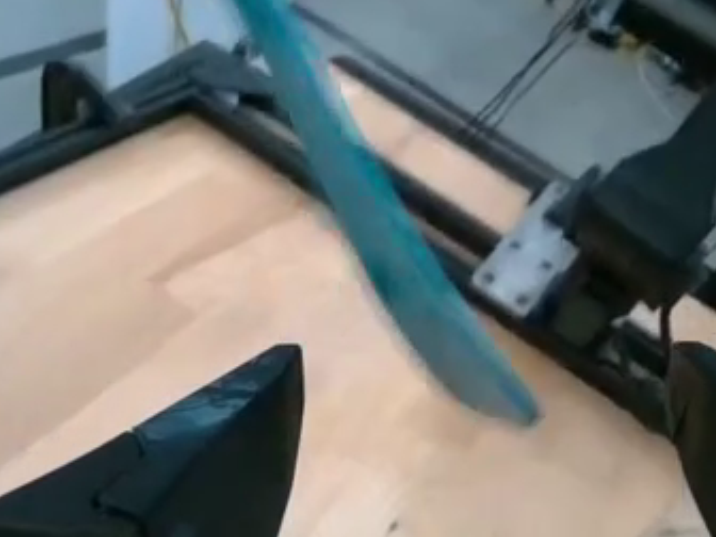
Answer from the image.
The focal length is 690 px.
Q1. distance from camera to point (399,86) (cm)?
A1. Around 227.7cm.

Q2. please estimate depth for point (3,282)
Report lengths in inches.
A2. Around 16.9in.

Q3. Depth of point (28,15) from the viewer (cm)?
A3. Around 209.2cm.

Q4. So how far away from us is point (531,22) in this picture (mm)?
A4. Around 3011mm.

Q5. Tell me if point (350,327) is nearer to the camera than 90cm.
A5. Yes.

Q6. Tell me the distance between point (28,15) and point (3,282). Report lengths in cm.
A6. Around 197.3cm.

